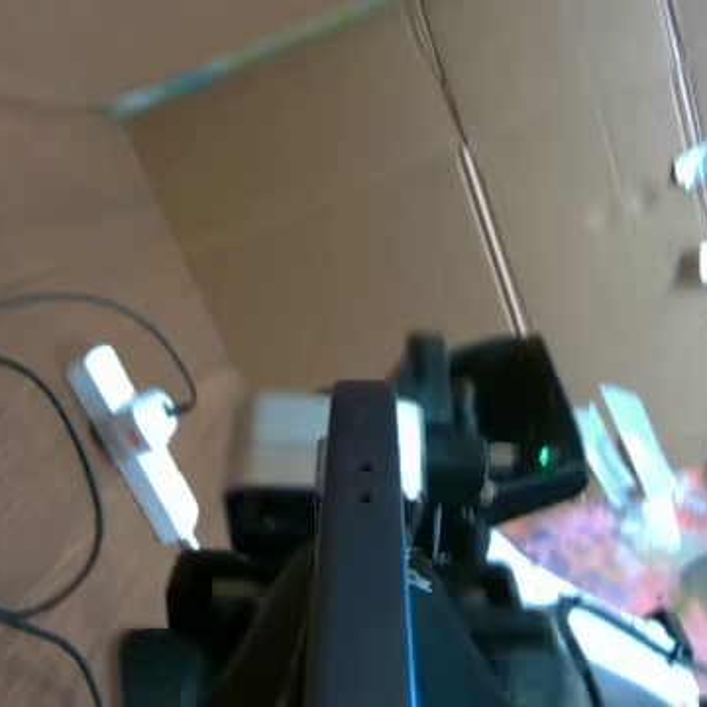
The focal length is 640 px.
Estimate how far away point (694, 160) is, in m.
0.889
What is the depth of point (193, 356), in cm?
87.4
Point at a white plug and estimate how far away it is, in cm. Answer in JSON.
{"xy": [130, 419], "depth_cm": 58.2}
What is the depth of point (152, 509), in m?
0.627
